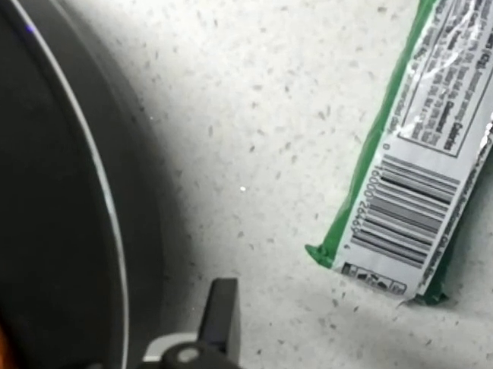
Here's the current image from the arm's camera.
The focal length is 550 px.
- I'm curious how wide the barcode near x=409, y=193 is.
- ~2.6 centimeters
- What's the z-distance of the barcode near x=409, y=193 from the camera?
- ~17.5 centimeters
